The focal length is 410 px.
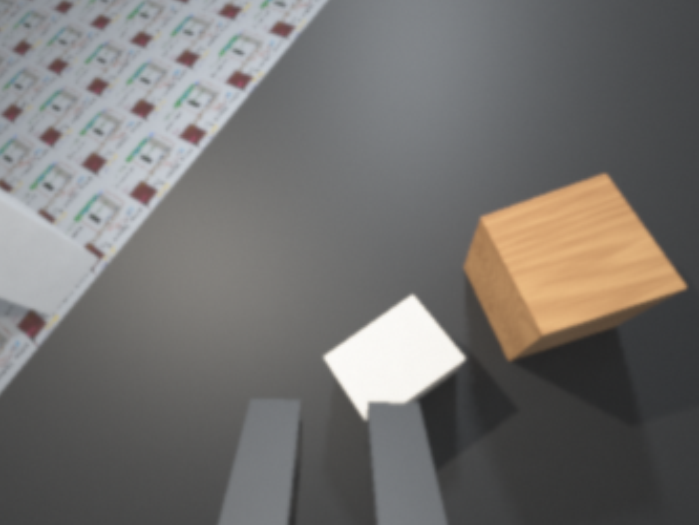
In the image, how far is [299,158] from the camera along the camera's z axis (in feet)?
0.969

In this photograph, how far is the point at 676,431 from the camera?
20.1cm

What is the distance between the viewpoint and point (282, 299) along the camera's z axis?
25.3cm

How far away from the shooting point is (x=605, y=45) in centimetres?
30.0

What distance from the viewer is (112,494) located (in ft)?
0.711

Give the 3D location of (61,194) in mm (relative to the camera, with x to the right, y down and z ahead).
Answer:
(-1086, -253, 1487)

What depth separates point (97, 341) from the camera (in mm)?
257

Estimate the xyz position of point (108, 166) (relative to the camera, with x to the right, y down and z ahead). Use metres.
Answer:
(-0.917, -0.356, 1.510)

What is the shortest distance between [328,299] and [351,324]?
0.071 ft

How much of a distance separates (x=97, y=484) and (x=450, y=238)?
0.831 ft

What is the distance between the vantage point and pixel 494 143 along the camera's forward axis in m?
0.279

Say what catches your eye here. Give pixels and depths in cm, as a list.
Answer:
- cube [565,267]: 18.0 cm
- block [395,358]: 19.4 cm

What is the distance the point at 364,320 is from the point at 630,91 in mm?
227

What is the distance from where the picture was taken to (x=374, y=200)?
0.273 m
